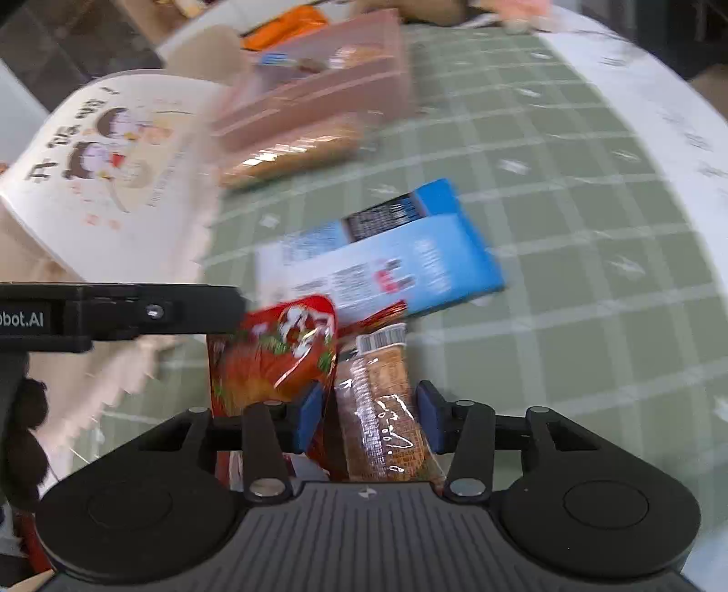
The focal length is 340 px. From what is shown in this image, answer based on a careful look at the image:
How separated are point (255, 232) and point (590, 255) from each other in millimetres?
254

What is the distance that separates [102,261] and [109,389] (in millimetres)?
126

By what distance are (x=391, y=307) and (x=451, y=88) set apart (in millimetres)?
250

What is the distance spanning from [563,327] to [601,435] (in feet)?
0.199

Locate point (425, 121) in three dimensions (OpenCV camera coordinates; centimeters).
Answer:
(5.2, -16.5, 26.8)

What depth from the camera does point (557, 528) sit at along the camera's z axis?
0.042 meters

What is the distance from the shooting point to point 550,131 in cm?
21.8

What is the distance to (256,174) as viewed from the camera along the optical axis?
0.951 ft

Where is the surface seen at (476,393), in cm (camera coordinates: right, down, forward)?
(5.5, 4.3, 16.1)

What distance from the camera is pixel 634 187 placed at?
172 millimetres

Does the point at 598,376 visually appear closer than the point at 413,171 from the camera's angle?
Yes

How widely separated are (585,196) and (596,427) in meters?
0.148

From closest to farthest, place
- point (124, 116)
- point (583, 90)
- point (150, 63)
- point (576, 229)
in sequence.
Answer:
1. point (576, 229)
2. point (583, 90)
3. point (124, 116)
4. point (150, 63)

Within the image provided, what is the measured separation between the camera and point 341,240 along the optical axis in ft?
0.713

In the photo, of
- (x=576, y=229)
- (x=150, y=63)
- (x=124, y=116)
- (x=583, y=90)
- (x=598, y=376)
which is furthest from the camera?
(x=150, y=63)

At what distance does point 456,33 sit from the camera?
13.78 inches

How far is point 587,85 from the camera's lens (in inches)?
9.05

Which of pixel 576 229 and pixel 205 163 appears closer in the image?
pixel 576 229

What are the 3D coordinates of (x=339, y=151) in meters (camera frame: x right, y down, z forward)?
(-0.023, -0.131, 0.265)

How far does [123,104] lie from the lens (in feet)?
0.924

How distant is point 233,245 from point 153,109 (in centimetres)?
24.5

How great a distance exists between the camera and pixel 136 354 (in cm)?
25.9

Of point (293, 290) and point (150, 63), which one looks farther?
point (150, 63)
